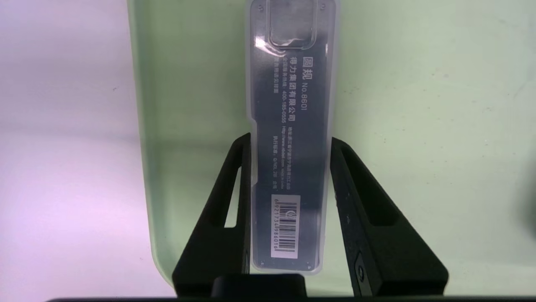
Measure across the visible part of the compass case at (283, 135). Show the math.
Actual size ≈ 3.8 cm
Edges: (251, 134), (329, 137)
Size in the image = √((329 − 251)² + (137 − 134)²) = 78 px
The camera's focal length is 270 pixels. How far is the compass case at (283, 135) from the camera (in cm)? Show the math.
Depth = focal length × actual size ÷ size in the image = 270 × 3.8 ÷ 78 = 13.2 cm
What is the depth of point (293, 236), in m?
0.15
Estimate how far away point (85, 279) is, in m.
0.18
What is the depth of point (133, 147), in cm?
14.6
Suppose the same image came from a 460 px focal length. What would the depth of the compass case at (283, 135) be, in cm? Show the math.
Depth = focal length × actual size ÷ size in the image = 460 × 3.8 ÷ 78 = 22.4 cm
